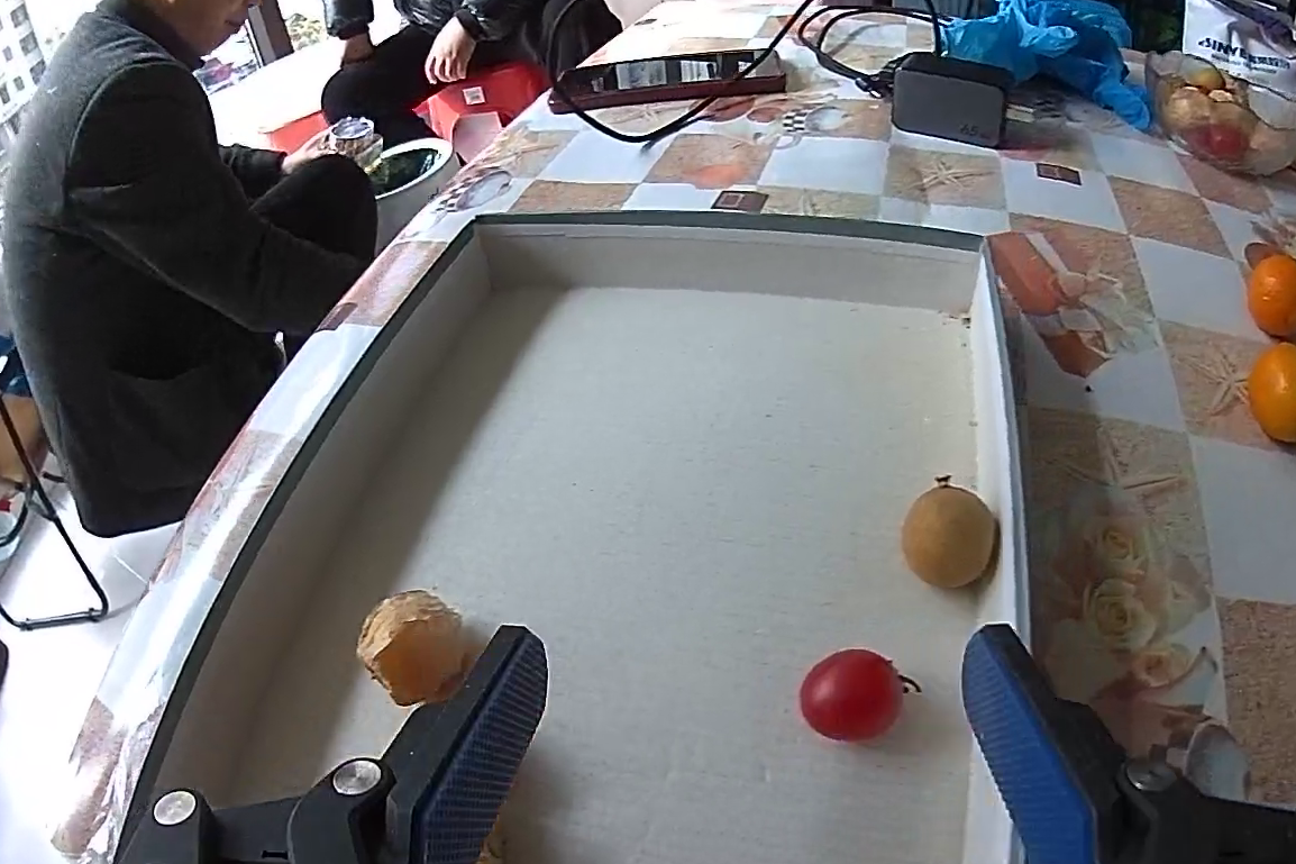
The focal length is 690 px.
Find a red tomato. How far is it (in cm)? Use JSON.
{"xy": [851, 694], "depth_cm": 14.6}
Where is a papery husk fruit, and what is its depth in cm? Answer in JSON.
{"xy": [413, 647], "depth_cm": 15.5}
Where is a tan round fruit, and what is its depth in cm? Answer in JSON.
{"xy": [950, 535], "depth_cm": 16.8}
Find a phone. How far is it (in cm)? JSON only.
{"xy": [669, 80], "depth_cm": 41.8}
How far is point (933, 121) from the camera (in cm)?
35.1
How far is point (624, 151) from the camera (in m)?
0.37
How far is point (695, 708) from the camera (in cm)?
16.4
